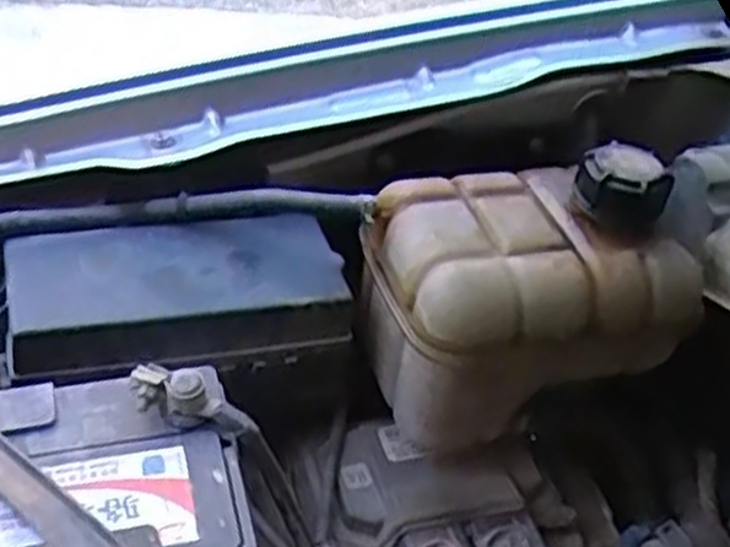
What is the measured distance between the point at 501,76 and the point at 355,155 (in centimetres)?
11.6

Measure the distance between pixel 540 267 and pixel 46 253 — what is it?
0.303 meters

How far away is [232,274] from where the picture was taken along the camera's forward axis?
59.3cm

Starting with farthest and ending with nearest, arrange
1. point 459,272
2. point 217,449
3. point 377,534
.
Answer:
1. point 377,534
2. point 459,272
3. point 217,449

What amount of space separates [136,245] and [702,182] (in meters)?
0.378

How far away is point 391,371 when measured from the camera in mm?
625

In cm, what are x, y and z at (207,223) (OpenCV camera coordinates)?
(-10.3, -3.3, 62.4)

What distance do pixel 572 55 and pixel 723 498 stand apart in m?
0.354

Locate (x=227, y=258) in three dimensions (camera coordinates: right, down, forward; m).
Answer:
(-0.087, -0.010, 0.604)

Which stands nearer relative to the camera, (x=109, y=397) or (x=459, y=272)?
(x=109, y=397)

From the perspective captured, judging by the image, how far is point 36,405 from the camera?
477 millimetres

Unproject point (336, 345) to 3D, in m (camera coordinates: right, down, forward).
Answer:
(-0.018, 0.046, 0.616)

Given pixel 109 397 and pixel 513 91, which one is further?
pixel 513 91

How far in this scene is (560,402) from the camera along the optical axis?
0.672m

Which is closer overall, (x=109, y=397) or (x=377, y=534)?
(x=109, y=397)

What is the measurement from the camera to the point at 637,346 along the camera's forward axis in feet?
2.012

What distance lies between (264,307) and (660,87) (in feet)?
1.119

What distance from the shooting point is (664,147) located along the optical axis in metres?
0.729

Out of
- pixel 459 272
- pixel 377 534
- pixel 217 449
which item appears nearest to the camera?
pixel 217 449

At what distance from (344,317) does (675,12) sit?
366 mm

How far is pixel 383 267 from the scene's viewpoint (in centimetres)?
61.3

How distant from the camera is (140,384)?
18.67 inches

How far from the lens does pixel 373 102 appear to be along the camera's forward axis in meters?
0.660
